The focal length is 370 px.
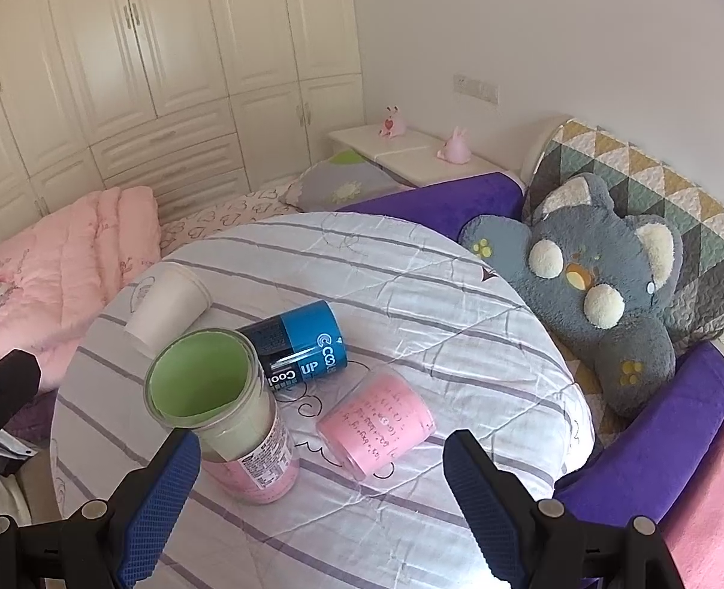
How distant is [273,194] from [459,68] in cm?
102.0

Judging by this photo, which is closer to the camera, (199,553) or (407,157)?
(199,553)

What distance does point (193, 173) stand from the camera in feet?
6.054

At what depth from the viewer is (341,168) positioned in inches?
55.61

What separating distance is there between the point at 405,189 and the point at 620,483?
1118mm

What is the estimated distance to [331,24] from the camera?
1697 mm

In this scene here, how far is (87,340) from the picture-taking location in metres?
0.381

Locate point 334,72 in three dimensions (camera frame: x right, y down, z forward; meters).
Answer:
(-0.121, -1.307, 1.890)

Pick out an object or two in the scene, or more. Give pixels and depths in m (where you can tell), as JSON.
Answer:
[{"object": "pink cup", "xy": [377, 422], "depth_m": 0.241}, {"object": "upright cup", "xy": [224, 407]}, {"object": "blue can", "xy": [299, 344], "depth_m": 0.297}]

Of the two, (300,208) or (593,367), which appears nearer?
(593,367)

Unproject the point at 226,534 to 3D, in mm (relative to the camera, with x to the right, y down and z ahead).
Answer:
(-97, 176, 218)

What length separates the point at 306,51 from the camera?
174.2 cm

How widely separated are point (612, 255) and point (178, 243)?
1488 mm

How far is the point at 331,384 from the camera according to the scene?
1.081 feet

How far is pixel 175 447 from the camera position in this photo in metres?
0.088

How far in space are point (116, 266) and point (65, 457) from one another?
0.827m

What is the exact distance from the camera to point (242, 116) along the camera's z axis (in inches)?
71.05

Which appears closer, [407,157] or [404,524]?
[404,524]
